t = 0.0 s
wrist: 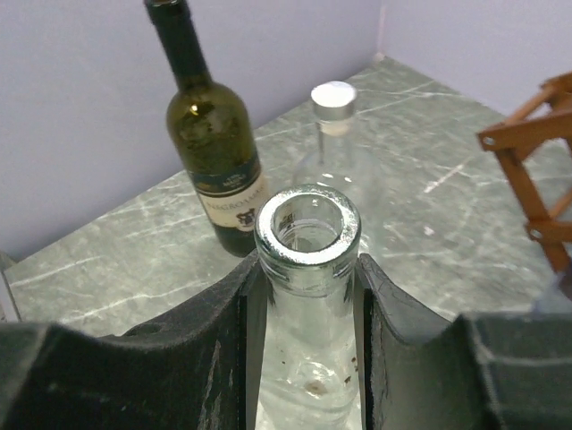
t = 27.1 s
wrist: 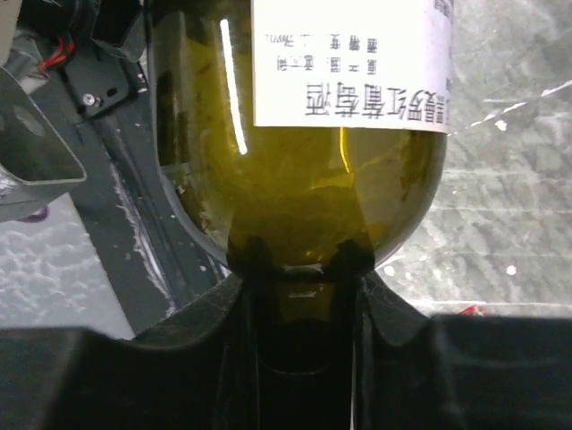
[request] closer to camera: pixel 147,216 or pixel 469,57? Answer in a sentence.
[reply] Pixel 469,57 is nearer.
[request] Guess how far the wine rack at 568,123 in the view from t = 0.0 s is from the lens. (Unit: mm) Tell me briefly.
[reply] About 272 mm from the camera.
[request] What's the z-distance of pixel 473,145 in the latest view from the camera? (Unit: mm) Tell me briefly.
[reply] Depth: 282 mm.
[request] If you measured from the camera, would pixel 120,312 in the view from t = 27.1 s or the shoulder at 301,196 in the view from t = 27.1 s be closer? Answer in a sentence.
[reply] The shoulder at 301,196 in the view from t = 27.1 s sits closer.
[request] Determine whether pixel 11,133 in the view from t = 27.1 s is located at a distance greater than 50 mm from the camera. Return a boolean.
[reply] True
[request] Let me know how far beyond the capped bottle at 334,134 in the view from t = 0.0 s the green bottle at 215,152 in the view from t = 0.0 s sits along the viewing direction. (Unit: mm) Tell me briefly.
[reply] 58 mm behind.
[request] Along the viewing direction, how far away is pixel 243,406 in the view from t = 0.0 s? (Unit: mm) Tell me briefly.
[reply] 102 mm from the camera.
